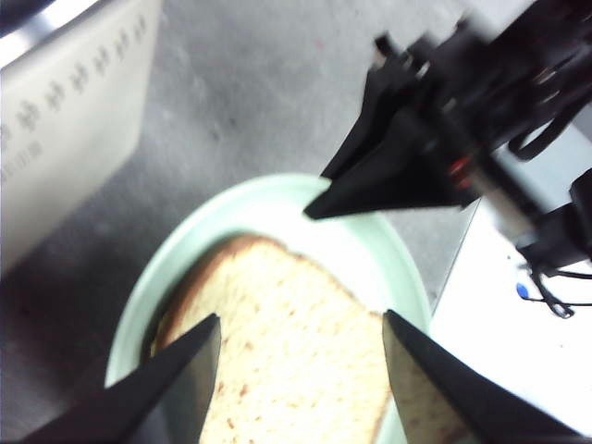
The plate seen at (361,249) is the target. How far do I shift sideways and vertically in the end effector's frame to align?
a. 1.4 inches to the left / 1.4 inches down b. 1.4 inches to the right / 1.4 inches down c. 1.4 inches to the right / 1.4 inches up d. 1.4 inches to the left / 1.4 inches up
b
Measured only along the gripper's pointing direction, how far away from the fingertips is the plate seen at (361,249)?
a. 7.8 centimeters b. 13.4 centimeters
b
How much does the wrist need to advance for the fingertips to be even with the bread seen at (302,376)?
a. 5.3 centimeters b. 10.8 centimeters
a
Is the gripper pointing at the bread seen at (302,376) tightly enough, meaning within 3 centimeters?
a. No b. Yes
a
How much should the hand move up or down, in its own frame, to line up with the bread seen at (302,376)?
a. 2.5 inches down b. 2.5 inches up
a
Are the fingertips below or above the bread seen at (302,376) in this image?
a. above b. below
a
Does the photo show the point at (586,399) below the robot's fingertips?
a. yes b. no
a
